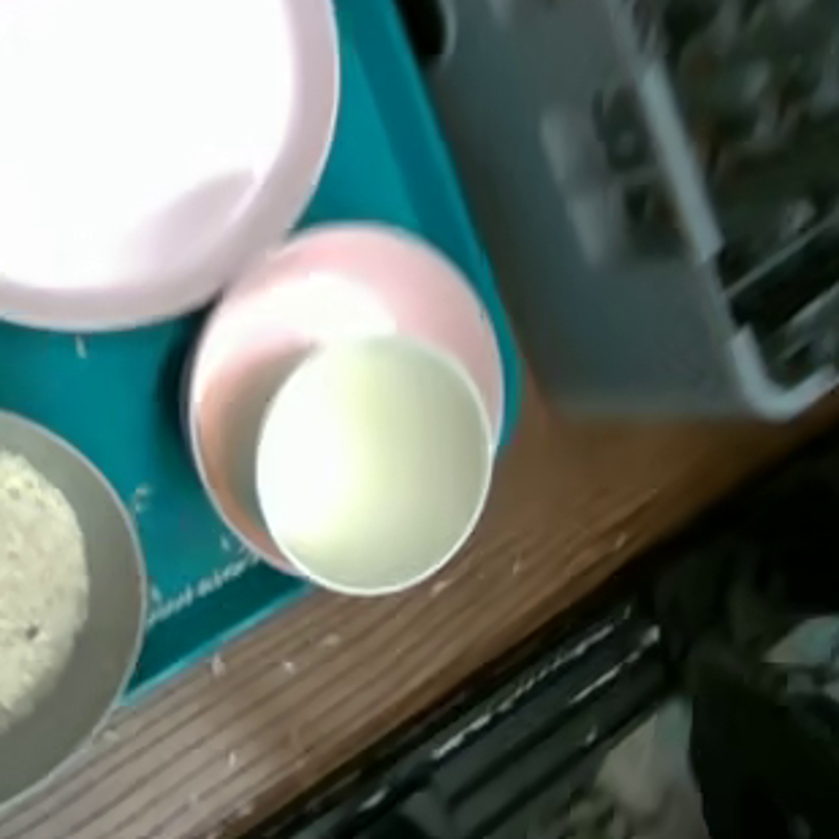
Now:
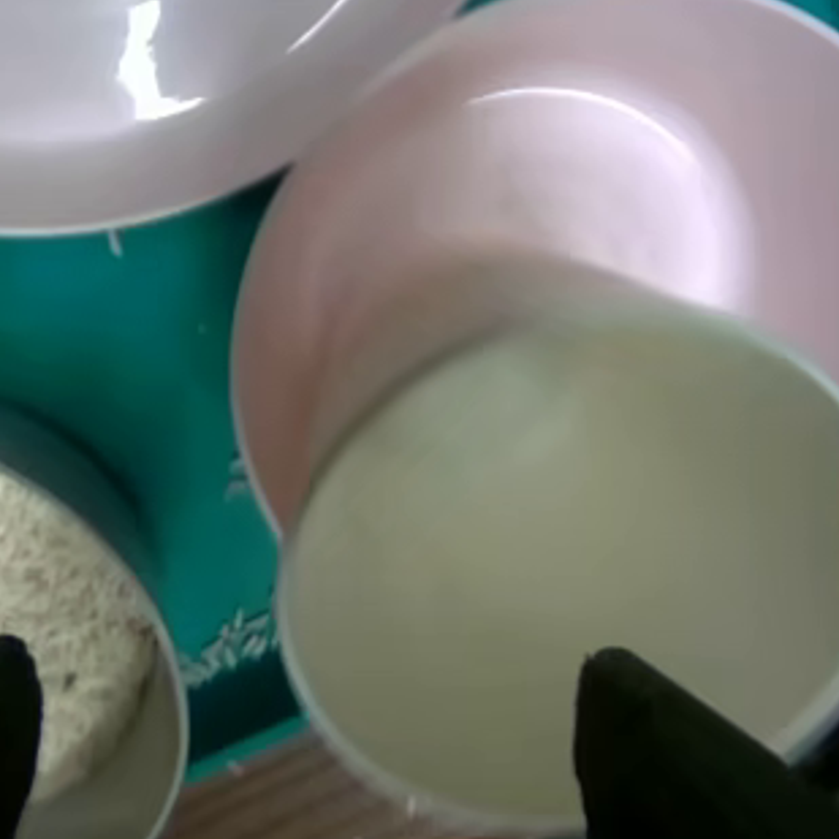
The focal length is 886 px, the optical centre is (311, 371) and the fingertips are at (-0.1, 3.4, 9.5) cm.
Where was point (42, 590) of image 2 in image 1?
[18, 568]
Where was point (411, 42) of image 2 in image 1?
[261, 246]
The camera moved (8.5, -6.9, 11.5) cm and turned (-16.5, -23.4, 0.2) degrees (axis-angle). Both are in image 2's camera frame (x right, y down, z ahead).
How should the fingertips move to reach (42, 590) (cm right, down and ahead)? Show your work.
Match in image 1: (18, 568)
Lens distortion: small
Corrected for the turn = (18, 568) rotated by (16.5, 23.4, -0.2) degrees = (395, 303)
Parallax in x = 395 - 42 = 353 px
Pixels from centre = 395 - 311 = 84 px
Depth = (focal length × move right - pixels from centre × move ahead) / parallax = (886 × 8.5 - 84 × 11.5) / 353 = (7531 - 966) / 353 = 6565 / 353 = 18.6 cm
Right of the camera = (x - centre x) × depth / focal length = (42 - 311) × 18.6 / 886 = -5.6 cm
Down from the camera = (y - centre y) × depth / focal length = (590 - 371) × 18.6 / 886 = 4.6 cm
From the fingertips = (right, down, depth) - fingertips = (-5.6, 4.6, 18.6) - (-0.1, 3.4, 9.5) = (-5.5, 1.2, 9.1) cm
Would the fingertips close on that exact spot? no
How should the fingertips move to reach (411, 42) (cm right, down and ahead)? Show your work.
Match in image 1: (261, 246)
Lens distortion: small
Corrected for the turn = (261, 246) rotated by (16.5, 23.4, -0.2) degrees = (651, -56)
Parallax in x = 651 - 411 = 240 px
Pixels from centre = 651 - 311 = 340 px
Depth = (focal length × move right - pixels from centre × move ahead) / parallax = (886 × 8.5 - 340 × 11.5) / 240 = (7531 - 3910) / 240 = 3621 / 240 = 15.1 cm
Right of the camera = (x - centre x) × depth / focal length = (411 - 311) × 15.1 / 886 = 1.7 cm
Down from the camera = (y - centre y) × depth / focal length = (42 - 371) × 15.1 / 886 = -5.6 cm
From the fingertips = (right, down, depth) - fingertips = (1.7, -5.6, 15.1) - (-0.1, 3.4, 9.5) = (1.8, -9.0, 5.6) cm
Would the fingertips close on that exact spot? no
